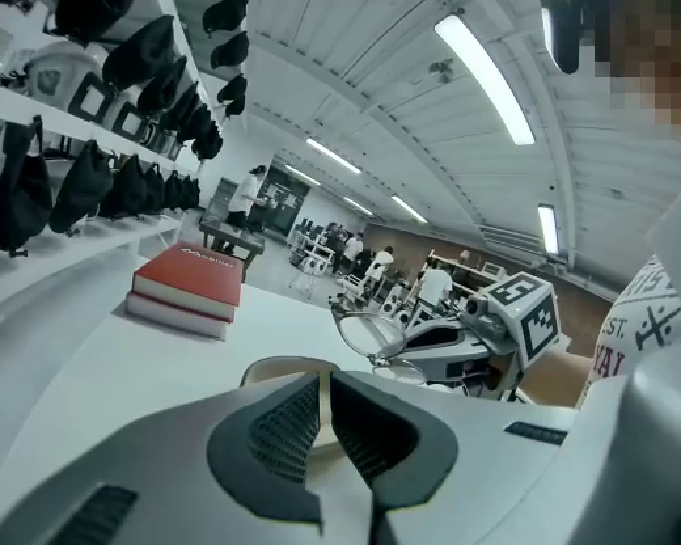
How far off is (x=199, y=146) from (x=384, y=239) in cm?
433.1

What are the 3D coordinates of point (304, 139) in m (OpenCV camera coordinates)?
(-0.707, -2.804, 3.662)

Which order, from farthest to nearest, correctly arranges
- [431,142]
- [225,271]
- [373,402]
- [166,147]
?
[431,142], [166,147], [225,271], [373,402]

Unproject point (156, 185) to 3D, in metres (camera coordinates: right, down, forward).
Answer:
(-0.784, -0.387, 0.608)

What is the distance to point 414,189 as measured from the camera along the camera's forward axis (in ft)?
13.177

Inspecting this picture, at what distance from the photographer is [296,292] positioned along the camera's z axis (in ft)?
9.891

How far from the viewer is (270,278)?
9.840 feet

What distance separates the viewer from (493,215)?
322.4 centimetres

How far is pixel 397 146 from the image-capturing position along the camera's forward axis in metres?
2.851

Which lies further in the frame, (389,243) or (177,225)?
(389,243)

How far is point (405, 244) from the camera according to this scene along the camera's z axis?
15.448 feet

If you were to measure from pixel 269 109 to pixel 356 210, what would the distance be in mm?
2998

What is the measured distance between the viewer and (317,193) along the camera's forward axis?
14.880 ft

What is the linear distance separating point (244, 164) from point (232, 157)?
342mm

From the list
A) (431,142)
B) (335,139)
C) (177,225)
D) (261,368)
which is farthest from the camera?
(335,139)

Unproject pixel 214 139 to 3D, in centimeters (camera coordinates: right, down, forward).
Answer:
(-82.9, -91.0, 103.0)

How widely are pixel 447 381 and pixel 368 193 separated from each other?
508.2 cm

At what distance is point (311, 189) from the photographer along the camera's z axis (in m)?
4.493

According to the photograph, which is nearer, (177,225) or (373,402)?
(373,402)

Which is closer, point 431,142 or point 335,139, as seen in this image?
point 431,142

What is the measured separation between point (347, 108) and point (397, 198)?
216.2 cm

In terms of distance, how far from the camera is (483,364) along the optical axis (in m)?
0.169

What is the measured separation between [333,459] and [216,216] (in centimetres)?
536.1
